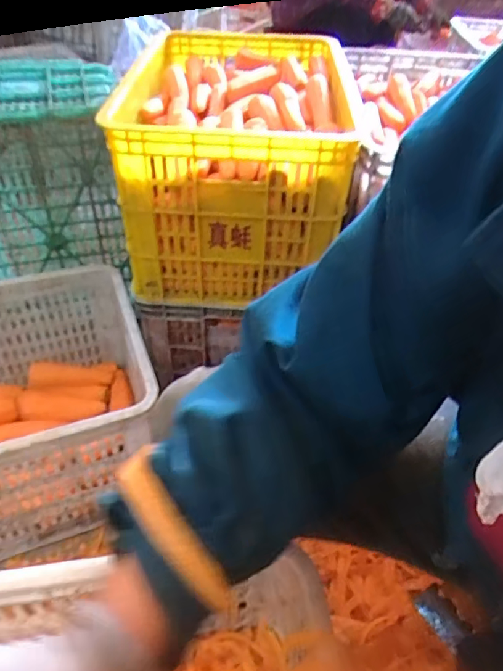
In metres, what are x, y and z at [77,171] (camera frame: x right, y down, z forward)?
(-0.345, -0.324, 0.944)

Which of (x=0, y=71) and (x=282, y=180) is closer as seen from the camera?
(x=282, y=180)

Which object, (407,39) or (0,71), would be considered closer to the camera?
(0,71)

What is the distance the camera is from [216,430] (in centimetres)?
26.0

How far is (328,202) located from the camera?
0.68 metres

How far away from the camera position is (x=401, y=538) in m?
0.41

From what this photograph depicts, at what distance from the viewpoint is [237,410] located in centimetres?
26.8

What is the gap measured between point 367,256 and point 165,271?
1.824ft

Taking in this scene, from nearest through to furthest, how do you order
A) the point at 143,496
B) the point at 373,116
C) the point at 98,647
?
the point at 98,647 < the point at 143,496 < the point at 373,116

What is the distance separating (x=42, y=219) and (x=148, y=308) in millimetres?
353

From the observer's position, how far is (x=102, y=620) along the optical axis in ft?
0.72

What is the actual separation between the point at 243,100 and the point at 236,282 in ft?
1.00

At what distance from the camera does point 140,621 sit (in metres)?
0.22

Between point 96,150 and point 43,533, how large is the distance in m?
0.80

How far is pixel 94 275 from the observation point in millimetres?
886

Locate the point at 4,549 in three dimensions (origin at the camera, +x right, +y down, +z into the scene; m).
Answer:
(-0.406, 0.351, 0.781)

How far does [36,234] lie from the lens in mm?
1003

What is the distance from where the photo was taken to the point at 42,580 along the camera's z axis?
1.433 ft

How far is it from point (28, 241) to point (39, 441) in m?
0.56

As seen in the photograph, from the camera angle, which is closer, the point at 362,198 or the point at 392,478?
the point at 392,478

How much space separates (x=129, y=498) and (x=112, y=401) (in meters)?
0.74

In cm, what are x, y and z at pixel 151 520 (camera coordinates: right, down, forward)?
(-5.2, 9.7, 24.9)

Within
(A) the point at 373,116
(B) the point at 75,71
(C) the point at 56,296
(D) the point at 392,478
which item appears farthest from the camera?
(B) the point at 75,71
